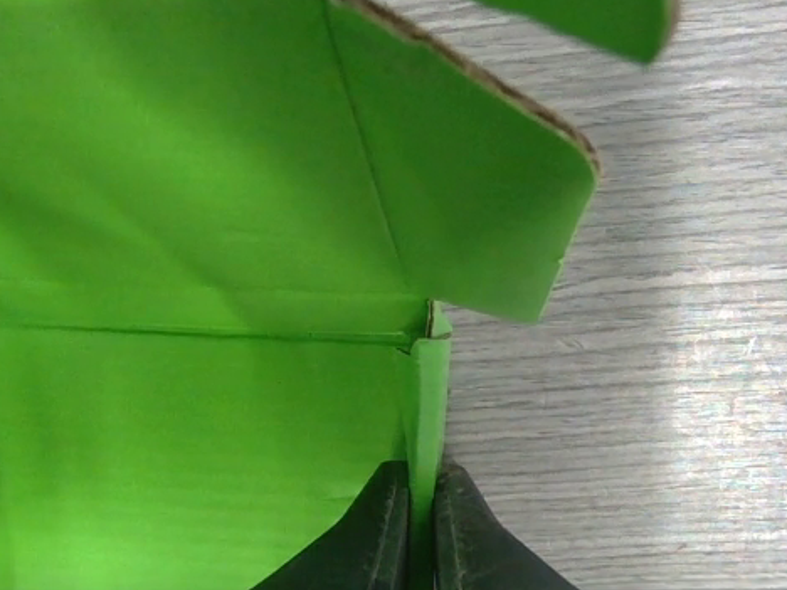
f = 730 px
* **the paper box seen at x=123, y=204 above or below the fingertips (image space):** above
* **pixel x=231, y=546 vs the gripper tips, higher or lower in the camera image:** lower
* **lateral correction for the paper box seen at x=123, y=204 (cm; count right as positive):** -4.1
